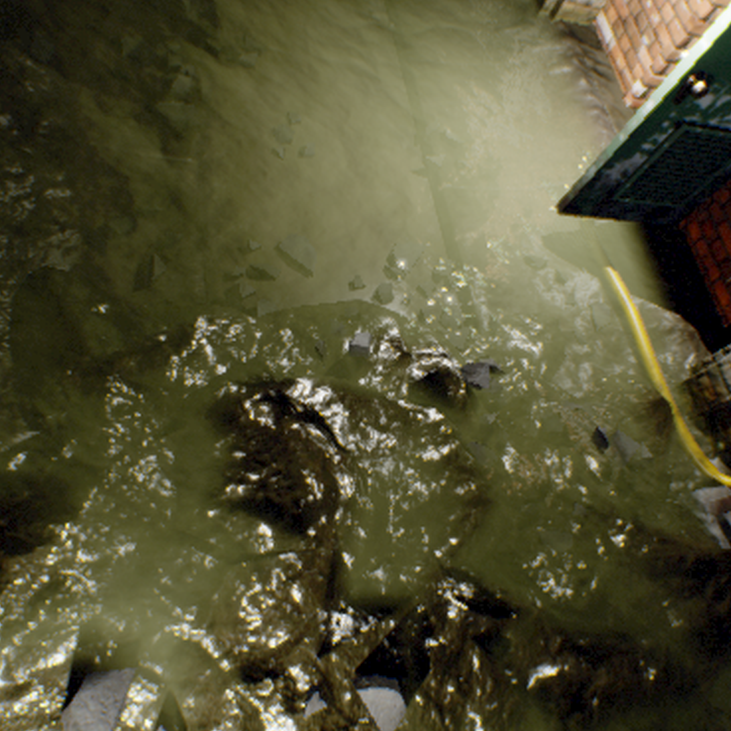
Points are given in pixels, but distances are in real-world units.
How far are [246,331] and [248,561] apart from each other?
3.72 ft

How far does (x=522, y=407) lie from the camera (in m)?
3.63

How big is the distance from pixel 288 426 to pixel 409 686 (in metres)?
1.18

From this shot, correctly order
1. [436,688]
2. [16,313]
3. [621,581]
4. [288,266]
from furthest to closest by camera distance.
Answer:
[288,266] → [621,581] → [16,313] → [436,688]

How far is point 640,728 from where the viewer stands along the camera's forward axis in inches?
116

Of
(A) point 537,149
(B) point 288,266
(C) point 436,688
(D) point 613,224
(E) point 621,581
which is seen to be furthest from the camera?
(A) point 537,149

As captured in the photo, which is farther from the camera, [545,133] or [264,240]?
[545,133]

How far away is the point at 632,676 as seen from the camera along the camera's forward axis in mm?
2859

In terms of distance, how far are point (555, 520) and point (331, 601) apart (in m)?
1.34

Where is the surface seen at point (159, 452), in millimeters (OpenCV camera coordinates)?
(-929, 394, 2879)

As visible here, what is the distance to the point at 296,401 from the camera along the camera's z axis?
2.96m

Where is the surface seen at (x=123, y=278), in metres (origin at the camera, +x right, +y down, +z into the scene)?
(-1.26, -0.46, 3.33)

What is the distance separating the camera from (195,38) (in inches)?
176

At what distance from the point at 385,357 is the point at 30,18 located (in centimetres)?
288

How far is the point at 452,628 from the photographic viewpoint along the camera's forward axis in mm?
2643

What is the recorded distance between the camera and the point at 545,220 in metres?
4.47

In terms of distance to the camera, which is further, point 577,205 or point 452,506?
point 577,205

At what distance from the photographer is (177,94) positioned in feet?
13.2

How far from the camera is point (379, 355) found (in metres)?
3.27

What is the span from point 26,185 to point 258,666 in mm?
2597

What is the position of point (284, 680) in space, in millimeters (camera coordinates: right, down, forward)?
(-301, 1177, 2370)

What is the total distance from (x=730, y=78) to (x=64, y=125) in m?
3.58

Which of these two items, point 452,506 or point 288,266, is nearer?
point 452,506
